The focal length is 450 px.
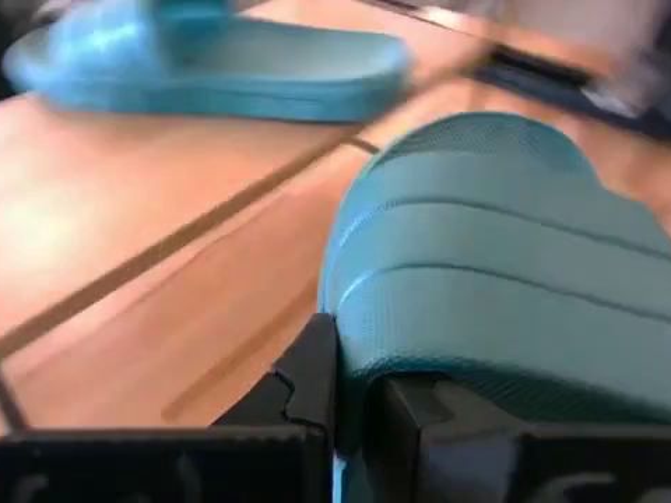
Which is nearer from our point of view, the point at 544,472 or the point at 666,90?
the point at 544,472

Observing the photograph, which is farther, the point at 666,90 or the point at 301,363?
the point at 666,90

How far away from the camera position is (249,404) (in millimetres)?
63

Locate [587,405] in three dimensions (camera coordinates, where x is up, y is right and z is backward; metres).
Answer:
(-0.027, 0.043, -0.081)

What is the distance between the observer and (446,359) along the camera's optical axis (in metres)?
0.08

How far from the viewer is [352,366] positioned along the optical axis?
0.270ft

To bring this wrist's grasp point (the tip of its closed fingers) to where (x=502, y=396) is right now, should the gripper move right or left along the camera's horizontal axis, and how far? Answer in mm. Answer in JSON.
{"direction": "right", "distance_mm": 27}

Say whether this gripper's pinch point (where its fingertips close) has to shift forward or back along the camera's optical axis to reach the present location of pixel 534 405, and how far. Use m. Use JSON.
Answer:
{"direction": "back", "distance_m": 0.029}

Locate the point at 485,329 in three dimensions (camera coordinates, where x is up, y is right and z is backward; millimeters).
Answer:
(-14, 26, -81)

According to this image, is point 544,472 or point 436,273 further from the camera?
point 436,273

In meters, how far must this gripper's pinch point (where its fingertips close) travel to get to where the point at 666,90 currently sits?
0.61

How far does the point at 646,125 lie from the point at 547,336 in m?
0.61

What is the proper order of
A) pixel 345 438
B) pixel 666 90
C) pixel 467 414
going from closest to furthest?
pixel 467 414 → pixel 345 438 → pixel 666 90

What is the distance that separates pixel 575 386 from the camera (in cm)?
8.0

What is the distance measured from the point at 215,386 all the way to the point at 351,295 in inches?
10.47

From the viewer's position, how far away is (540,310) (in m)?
0.09

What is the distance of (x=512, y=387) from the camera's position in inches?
3.11

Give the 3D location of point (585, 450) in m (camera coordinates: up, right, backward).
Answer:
(-0.015, 0.019, -0.036)

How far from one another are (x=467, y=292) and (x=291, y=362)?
3.5 cm

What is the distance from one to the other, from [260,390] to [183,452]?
1.35 inches

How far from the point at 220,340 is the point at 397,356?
300 millimetres

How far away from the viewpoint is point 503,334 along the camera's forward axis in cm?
8.2

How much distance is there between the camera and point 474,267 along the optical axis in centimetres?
9.1

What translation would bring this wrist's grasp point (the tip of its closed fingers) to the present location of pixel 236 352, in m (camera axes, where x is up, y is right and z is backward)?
(-0.059, -0.078, -0.237)

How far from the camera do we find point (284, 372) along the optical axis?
73 mm

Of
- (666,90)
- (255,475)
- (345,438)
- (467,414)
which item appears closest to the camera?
(255,475)

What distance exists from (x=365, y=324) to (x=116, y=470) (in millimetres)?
56
